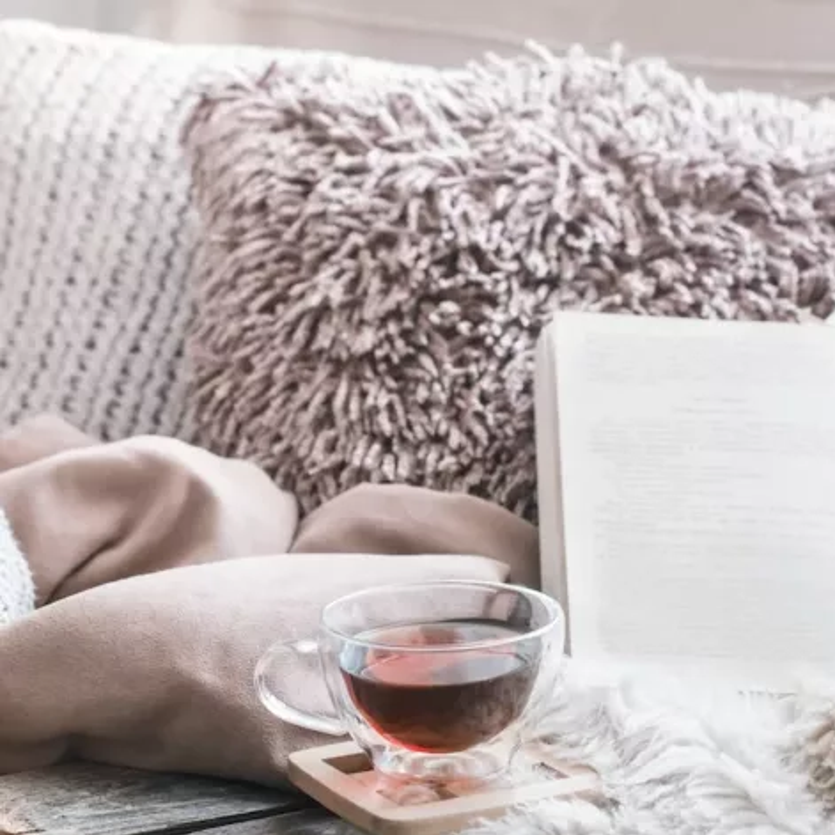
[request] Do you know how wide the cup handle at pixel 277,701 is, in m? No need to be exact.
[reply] That'd be about 0.03 metres.
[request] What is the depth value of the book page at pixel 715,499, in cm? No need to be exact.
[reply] Approximately 97 centimetres.
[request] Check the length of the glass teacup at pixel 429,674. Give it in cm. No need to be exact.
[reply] I'd say 12 centimetres.
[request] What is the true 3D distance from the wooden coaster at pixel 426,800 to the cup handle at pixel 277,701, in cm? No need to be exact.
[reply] I'd say 8 centimetres.
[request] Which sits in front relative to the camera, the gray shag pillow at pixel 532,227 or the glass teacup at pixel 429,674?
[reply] Pretty sure it's the glass teacup.
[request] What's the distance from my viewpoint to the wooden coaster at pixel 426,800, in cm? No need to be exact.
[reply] 76 centimetres from the camera.
